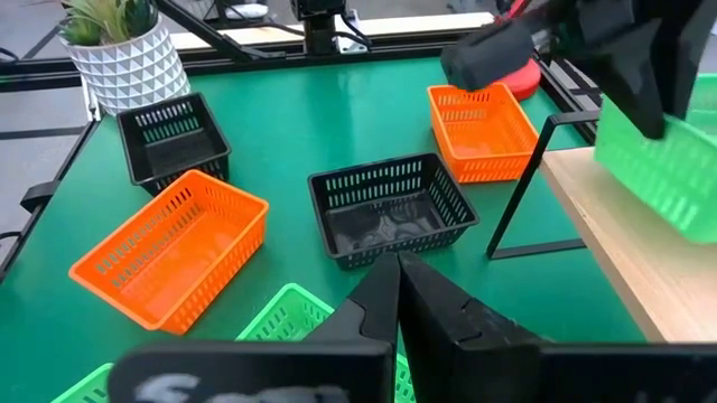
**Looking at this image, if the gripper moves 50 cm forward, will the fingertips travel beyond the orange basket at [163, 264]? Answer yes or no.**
yes

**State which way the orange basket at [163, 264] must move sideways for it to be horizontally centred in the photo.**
right

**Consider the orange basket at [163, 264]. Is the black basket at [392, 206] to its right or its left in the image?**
right

